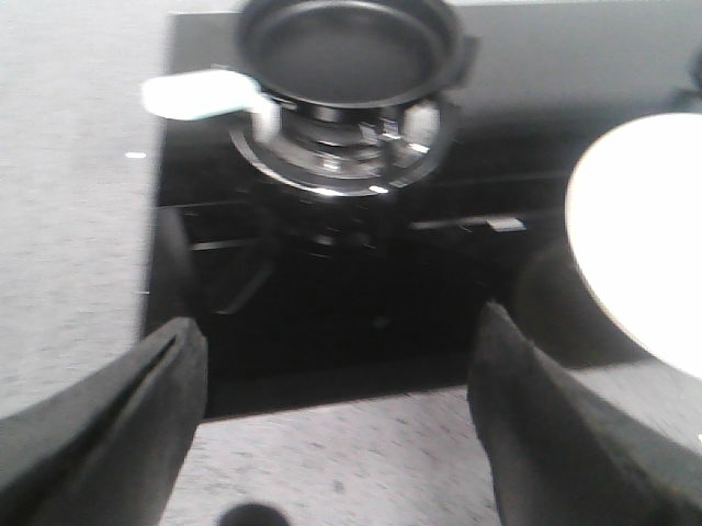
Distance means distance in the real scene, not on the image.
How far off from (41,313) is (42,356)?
0.030 metres

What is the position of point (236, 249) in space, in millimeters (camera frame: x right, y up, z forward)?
(-78, -7, 364)

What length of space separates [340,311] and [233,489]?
11.6 cm

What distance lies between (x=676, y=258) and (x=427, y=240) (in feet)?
0.496

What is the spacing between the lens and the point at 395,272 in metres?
0.358

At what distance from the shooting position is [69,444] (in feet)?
0.216

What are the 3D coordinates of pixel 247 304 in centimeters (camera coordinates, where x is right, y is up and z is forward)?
(-6.6, -4.1, 33.9)

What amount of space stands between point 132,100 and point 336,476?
34.6 centimetres

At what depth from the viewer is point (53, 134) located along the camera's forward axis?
429 millimetres

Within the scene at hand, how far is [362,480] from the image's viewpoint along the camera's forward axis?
28.2cm

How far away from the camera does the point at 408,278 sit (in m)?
0.355

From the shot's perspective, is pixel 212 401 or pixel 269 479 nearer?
pixel 269 479

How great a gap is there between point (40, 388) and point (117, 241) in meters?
0.105

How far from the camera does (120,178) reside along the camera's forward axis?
1.322ft

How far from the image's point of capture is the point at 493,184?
411 mm

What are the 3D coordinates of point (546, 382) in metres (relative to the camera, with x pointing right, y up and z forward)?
(0.031, -0.023, 0.087)

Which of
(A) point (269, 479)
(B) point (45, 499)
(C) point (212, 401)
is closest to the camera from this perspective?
(B) point (45, 499)

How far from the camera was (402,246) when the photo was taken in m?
0.372

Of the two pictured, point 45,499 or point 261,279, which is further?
point 261,279

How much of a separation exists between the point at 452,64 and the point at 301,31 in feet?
0.408

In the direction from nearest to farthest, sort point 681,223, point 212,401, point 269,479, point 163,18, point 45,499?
point 45,499 → point 269,479 → point 212,401 → point 681,223 → point 163,18

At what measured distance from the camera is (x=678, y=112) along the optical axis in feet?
1.522

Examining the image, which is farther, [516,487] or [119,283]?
[119,283]
